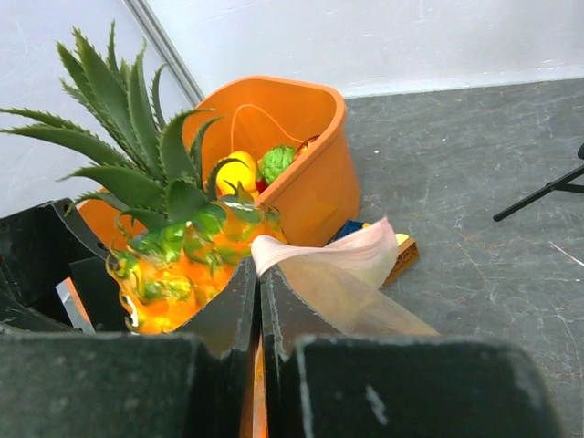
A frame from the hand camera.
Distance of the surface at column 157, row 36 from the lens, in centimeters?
The range from the camera to the surface at column 157, row 36 is 85.9 cm.
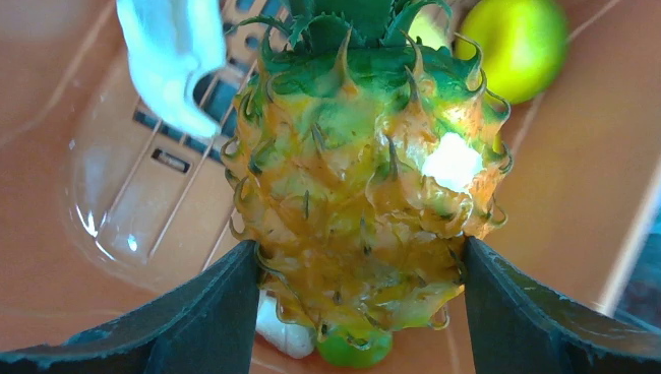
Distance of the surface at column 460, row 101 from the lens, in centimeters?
The range from the camera to the surface at column 460, row 101 is 12.1 cm.
